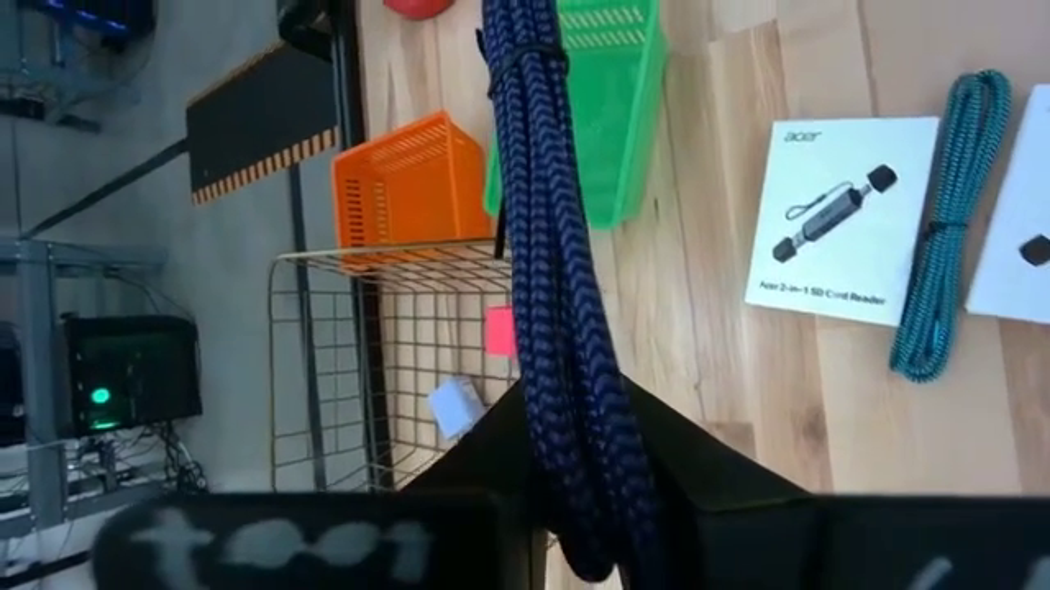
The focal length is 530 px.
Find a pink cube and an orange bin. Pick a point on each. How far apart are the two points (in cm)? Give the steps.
Pink cube: at (501, 346), depth ≈ 42.5 cm
Orange bin: at (410, 174), depth ≈ 52.0 cm
Offset in the image plane ≈ 18.6 cm
Depth offset = 52.0 − 42.5 = 9.5 cm
Distance = √(offset in the image plane² + depth offset²) = √(18.6² + 9.5²) = 20.9 cm
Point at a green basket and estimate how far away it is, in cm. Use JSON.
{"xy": [614, 41], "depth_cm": 39.0}
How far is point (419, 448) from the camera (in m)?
0.526
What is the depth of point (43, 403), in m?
2.272
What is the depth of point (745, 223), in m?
0.354
